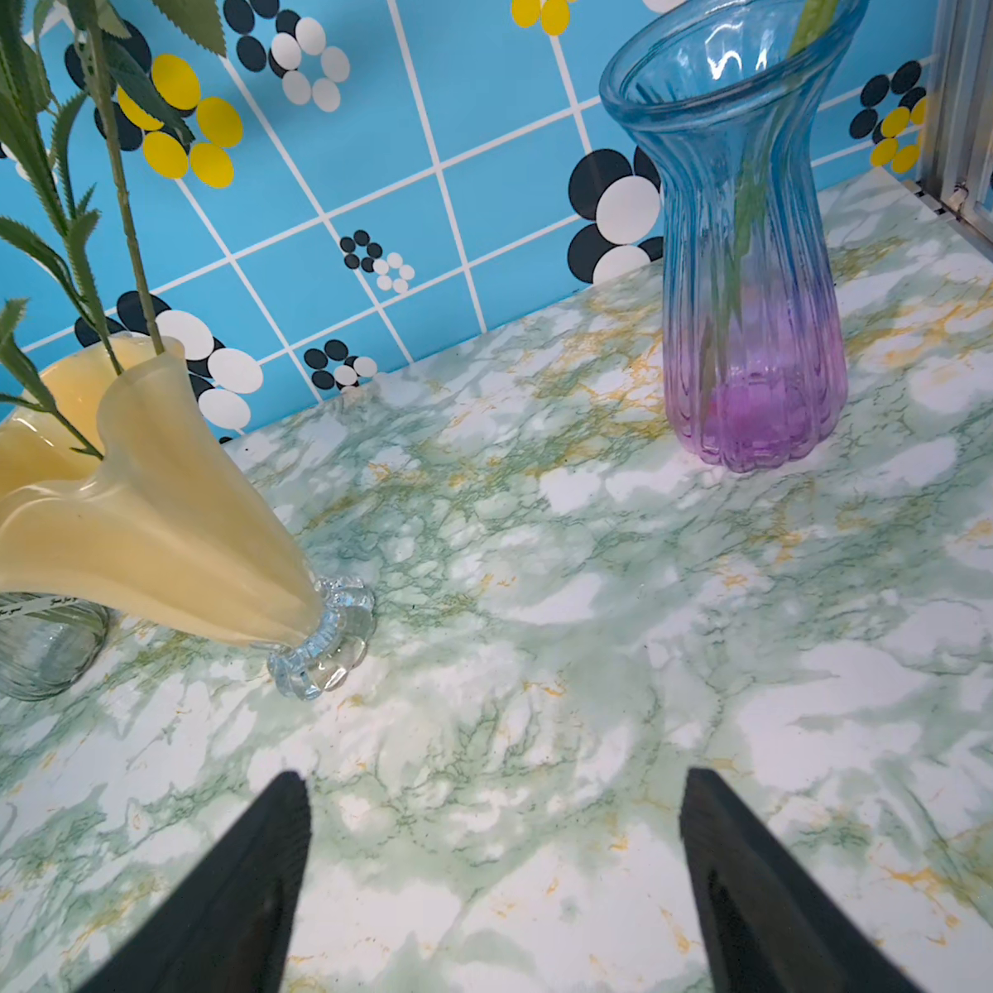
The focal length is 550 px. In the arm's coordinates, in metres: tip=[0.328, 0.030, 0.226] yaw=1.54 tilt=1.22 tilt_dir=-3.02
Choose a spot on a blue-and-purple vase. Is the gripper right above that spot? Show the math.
Blue-and-purple vase: pixel (756, 343)
Where the gripper would land: (669, 935)
Gap right in the picture ≈ 0.110 m
Gap up in the picture ≈ 0.234 m
Picture right, in the arm's axes = (cos(yaw), sin(yaw)) = (cos(1.54), sin(1.54)) = (0.031, 1.000)
Picture up, in the arm's axes = (-sin(yaw), cos(yaw)) = (-1.000, 0.031)
Move = gap right × picture right + gap up × picture up = 0.110 × (0.031, 1.000) + 0.234 × (-1.000, 0.031) = (-0.231, 0.117) m
New position = tip + move = (0.328, 0.030) + (-0.231, 0.117) = (0.097, 0.147) m
Distance to move = √((-0.231)² + 0.117²) = 0.259 m
Lined up (within 0.02 m)? 0.259 ≥ 0.02, so no
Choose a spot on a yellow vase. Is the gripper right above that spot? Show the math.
Yellow vase: pixel (137, 532)
Where the gripper would land: (669, 935)
Gap right in the picture ≈ -0.189 m
Gap up in the picture ≈ 0.129 m
Picture right, in the arm's axes = (cos(yaw), sin(yaw)) = (cos(1.54), sin(1.54)) = (0.031, 1.000)
Picture up, in the arm's axes = (-sin(yaw), cos(yaw)) = (-1.000, 0.031)
Move = gap right × picture right + gap up × picture up = -0.189 × (0.031, 1.000) + 0.129 × (-1.000, 0.031) = (-0.135, -0.185) m
New position = tip + move = (0.328, 0.030) + (-0.135, -0.185) = (0.193, -0.155) m
Distance to move = √((-0.135)² + (-0.185)²) = 0.229 m
Lined up (within 0.02 m)? 0.229 ≥ 0.02, so no
